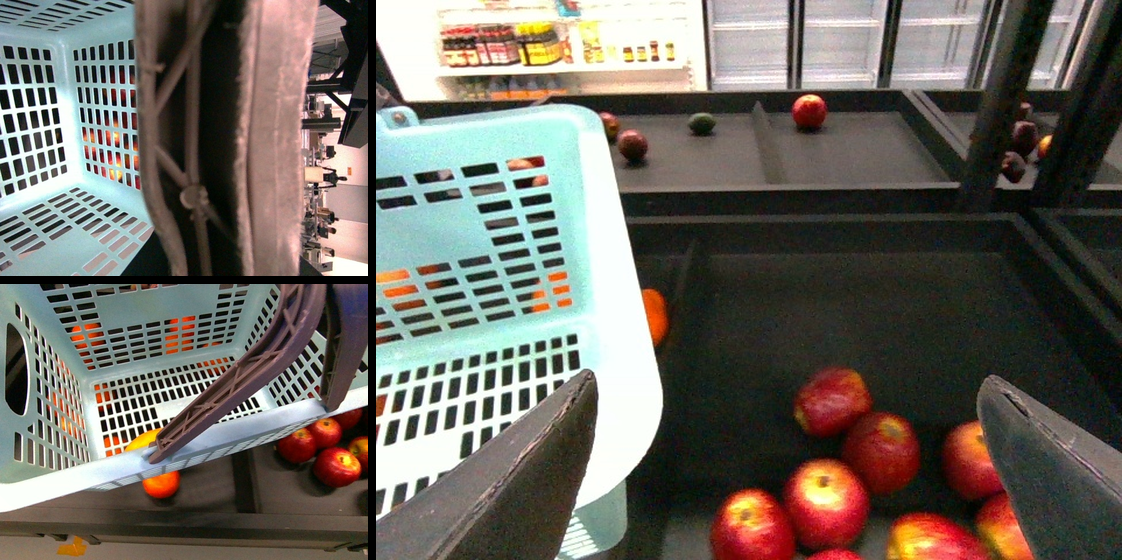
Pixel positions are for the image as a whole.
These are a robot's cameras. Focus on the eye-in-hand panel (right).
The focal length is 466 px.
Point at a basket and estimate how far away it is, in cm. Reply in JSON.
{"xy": [494, 293], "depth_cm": 39.3}
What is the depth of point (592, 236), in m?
0.24
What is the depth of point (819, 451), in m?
0.52
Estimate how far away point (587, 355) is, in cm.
40.8
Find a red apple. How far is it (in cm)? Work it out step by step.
Position in the image: (807, 111)
Edges: (791, 113), (826, 113)
Span in the image = 826 - 791 = 35 px
Real span ≈ 8.4 cm
Distance = focal length · real span / span in the image = 466 · 8.4 / 35 = 111.8 cm
